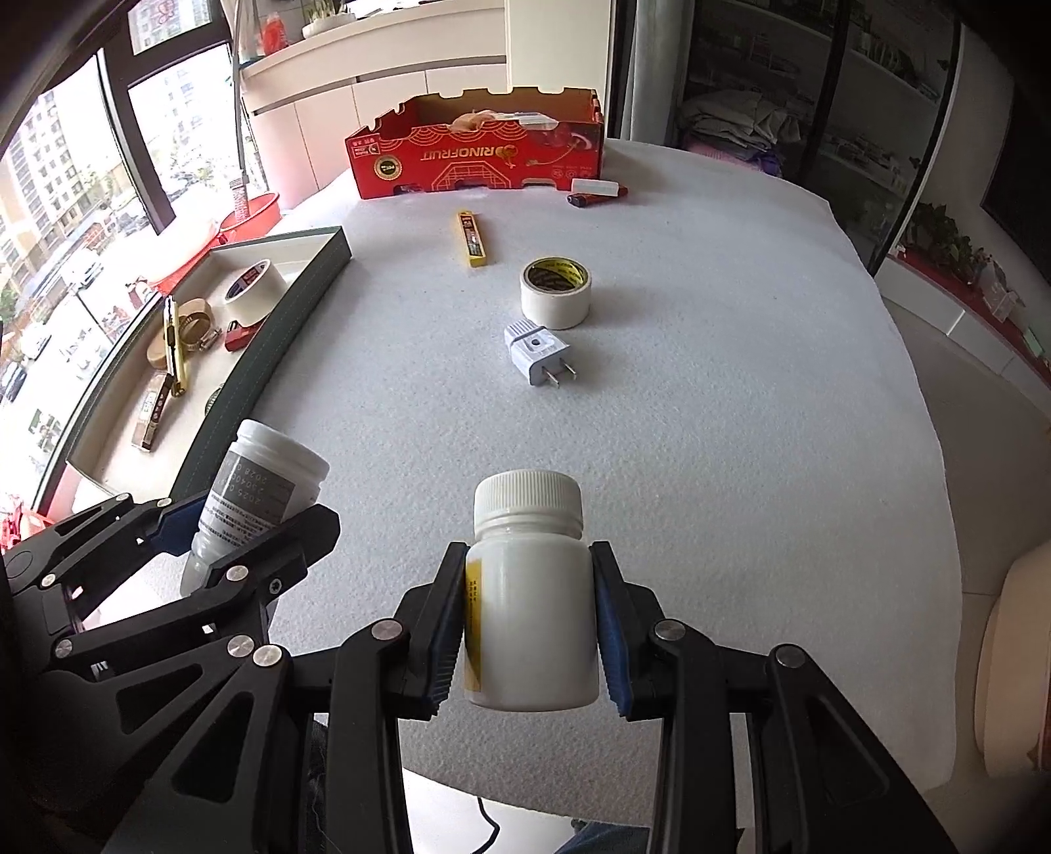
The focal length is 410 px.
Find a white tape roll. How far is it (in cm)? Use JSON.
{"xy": [549, 277], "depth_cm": 27.6}
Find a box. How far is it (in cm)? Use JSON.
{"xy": [410, 152], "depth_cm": 34.8}
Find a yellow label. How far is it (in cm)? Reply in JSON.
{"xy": [472, 579], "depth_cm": 9.8}
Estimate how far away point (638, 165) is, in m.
0.440
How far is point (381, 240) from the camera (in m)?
0.342
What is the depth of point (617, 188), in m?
0.355
